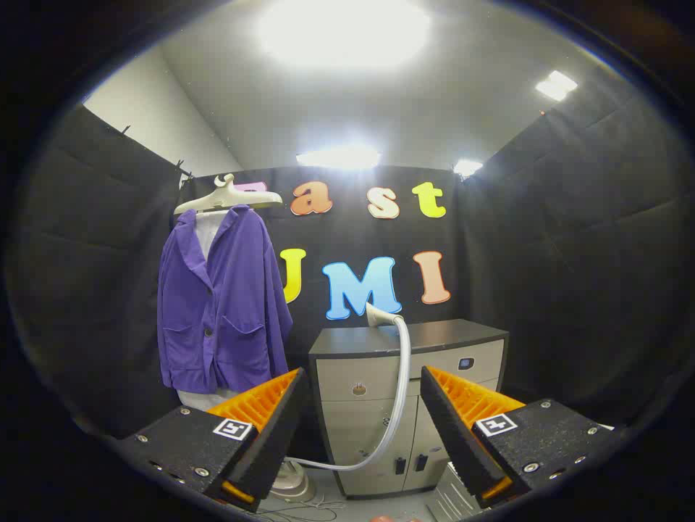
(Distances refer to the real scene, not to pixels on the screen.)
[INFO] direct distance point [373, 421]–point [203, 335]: 49 centimeters
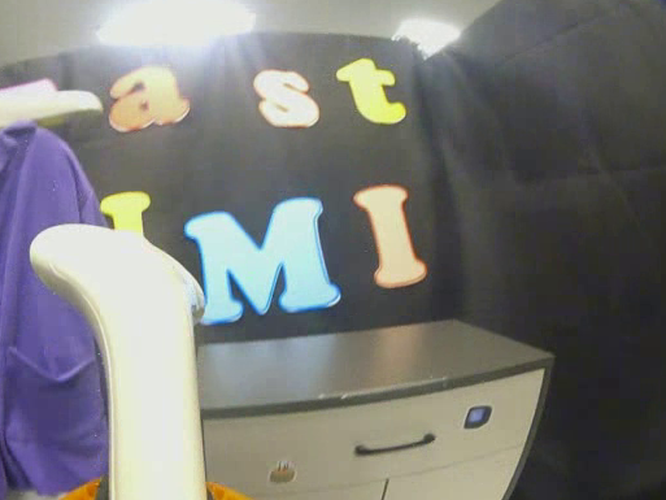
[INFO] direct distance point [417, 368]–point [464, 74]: 100 centimeters
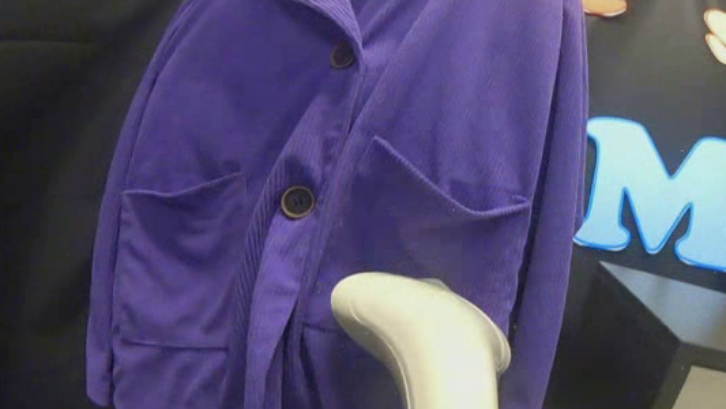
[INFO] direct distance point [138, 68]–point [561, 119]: 93 centimeters
